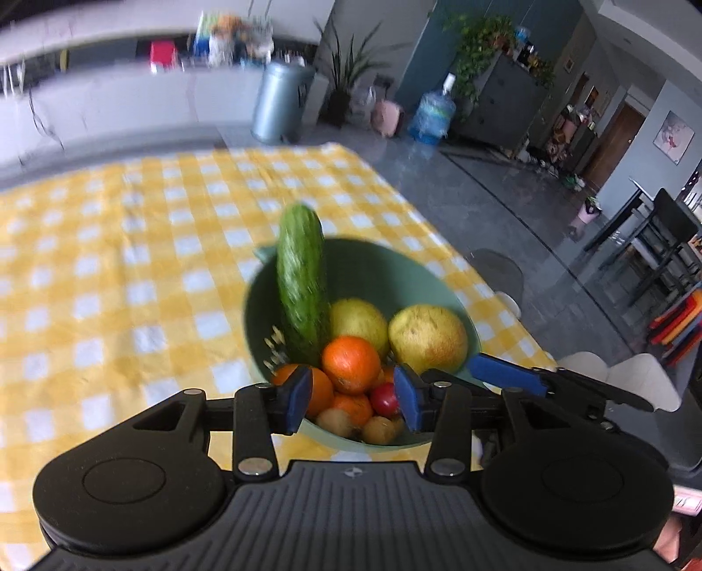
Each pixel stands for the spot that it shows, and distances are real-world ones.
> From the spot at pixel column 247, row 279, how far is the spot at pixel column 368, row 283?
~0.128 meters.
> Who is nearer to the camera, the spot at pixel column 305, row 239 or the spot at pixel column 141, row 465?
The spot at pixel column 141, row 465.
> What distance is there between the spot at pixel column 141, row 465 and the spot at pixel column 473, row 141?
~3.492 meters.
> Could you estimate how far the spot at pixel column 368, row 283 is from the camera?
~0.334 meters.
> What is the distance between the spot at pixel column 146, row 306 and the spot at pixel column 152, row 320, measured point to point?
~0.018 meters.
